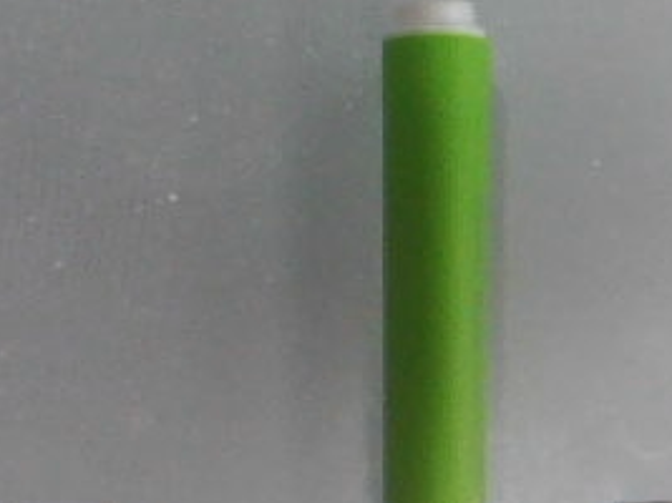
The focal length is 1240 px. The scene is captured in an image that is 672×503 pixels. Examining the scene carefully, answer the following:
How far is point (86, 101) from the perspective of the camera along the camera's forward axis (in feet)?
0.624

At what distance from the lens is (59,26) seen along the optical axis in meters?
0.190

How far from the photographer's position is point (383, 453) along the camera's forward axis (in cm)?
18.5

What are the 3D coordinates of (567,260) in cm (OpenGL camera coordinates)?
(3.6, -0.1, -19.0)

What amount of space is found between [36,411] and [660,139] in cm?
10.5

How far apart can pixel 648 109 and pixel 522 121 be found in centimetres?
1.9

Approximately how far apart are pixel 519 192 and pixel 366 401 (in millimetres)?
40

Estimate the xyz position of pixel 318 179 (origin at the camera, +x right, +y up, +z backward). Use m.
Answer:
(-0.003, 0.011, -0.190)

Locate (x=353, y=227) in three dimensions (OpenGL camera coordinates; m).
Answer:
(0.003, 0.004, -0.191)

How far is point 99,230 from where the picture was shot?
0.191 meters

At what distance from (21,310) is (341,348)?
1.96 inches

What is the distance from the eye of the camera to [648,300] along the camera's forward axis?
0.190 m

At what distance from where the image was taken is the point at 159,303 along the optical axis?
7.52 inches

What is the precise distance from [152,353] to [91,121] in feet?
0.121

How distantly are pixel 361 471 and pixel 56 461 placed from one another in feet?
0.155

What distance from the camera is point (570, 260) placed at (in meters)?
0.190

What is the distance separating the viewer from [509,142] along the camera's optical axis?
190 millimetres

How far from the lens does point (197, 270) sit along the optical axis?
19.1 cm
